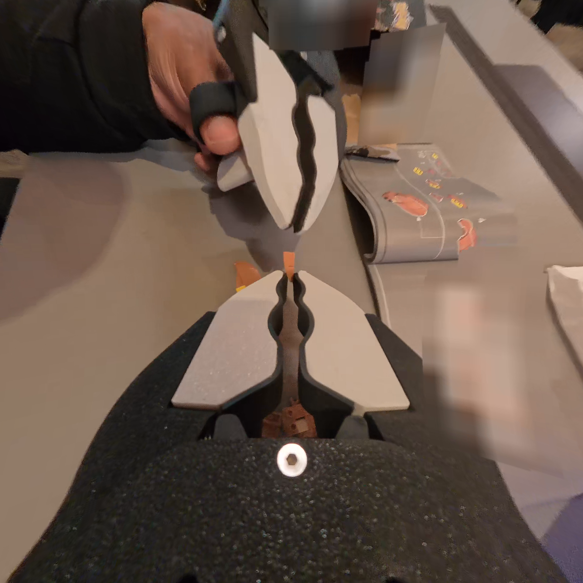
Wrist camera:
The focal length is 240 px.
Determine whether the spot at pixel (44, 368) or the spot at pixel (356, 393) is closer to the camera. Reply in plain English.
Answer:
Out of the spot at pixel (44, 368) and the spot at pixel (356, 393), closest to the camera is the spot at pixel (356, 393).
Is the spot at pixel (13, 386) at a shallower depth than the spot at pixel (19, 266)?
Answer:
Yep.
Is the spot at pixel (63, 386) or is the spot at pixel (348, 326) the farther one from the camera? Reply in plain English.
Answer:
Comparing how far the spot at pixel (63, 386) and the spot at pixel (348, 326) are from the camera, the farther is the spot at pixel (63, 386).
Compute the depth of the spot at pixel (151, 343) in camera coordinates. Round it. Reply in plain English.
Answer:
The spot at pixel (151, 343) is at a depth of 18 cm.
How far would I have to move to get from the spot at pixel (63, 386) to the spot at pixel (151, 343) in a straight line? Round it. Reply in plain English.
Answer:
Between the spot at pixel (63, 386) and the spot at pixel (151, 343), the distance is 6 cm.
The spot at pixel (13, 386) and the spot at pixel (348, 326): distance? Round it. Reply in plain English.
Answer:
The spot at pixel (13, 386) and the spot at pixel (348, 326) are 23 cm apart.
